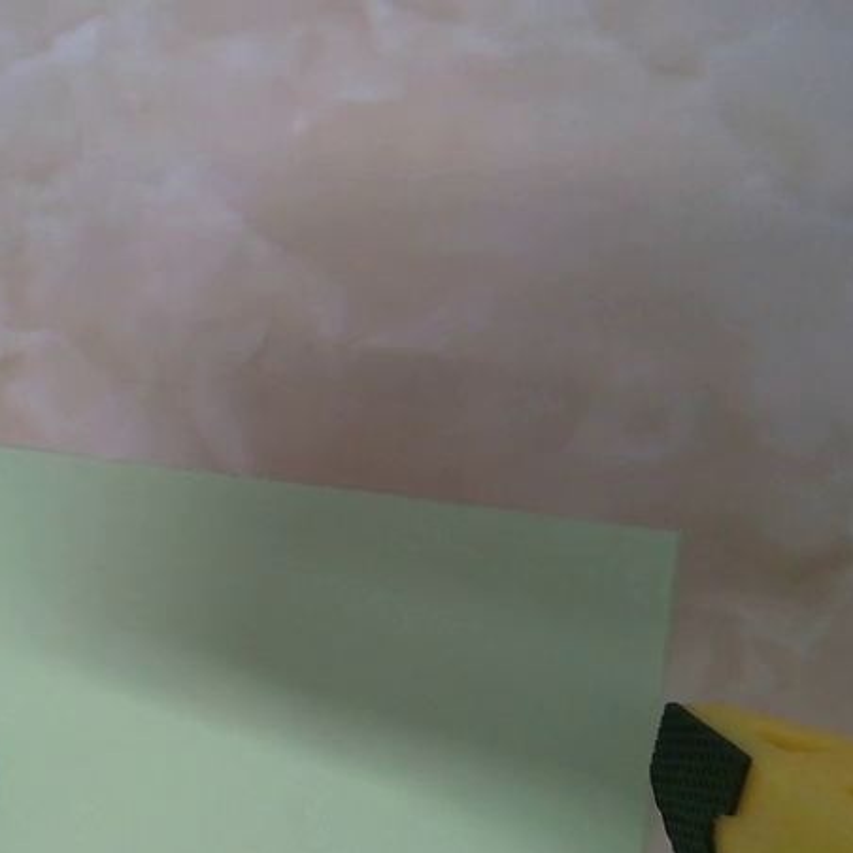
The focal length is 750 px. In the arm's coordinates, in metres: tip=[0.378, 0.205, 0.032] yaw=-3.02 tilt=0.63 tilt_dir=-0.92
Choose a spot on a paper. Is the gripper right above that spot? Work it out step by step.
Paper: at (278, 644)
Where the gripper would land: (371, 702)
Offset right in the picture ≈ -0.015 m
Offset up in the picture ≈ 0.008 m
Picture right, in the arm's axes = (cos(yaw), sin(yaw)) = (cos(-3.02), sin(-3.02)) = (-0.993, -0.121)
Picture up, in the arm's axes = (-sin(yaw), cos(yaw)) = (0.121, -0.993)
Move = offset right × picture right + offset up × picture up = -0.015 × (-0.993, -0.121) + 0.008 × (0.121, -0.993) = (0.016, -0.006) m
New position = tip + move = (0.378, 0.205) + (0.016, -0.006) = (0.394, 0.199) m
Distance to move = √(0.016² + (-0.006)²) = 0.017 m
Lined up (within 0.02 m)? 0.017 < 0.02, so yes
